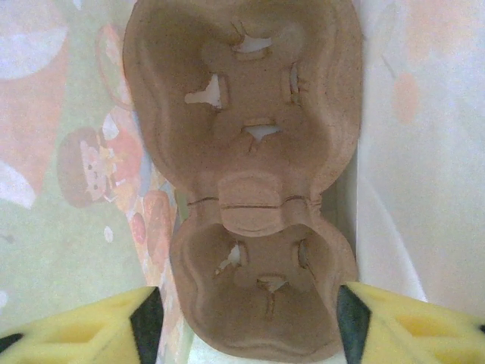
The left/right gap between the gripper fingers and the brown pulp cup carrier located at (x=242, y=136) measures 0.1 inches left.
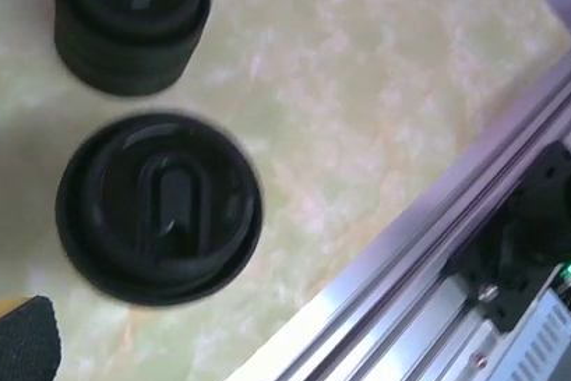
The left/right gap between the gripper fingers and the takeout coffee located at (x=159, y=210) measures 2.6 inches left.
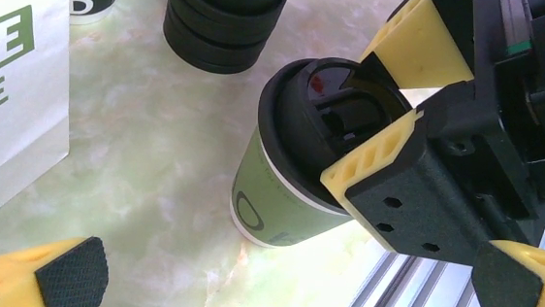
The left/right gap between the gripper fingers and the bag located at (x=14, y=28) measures 3.8 inches left.
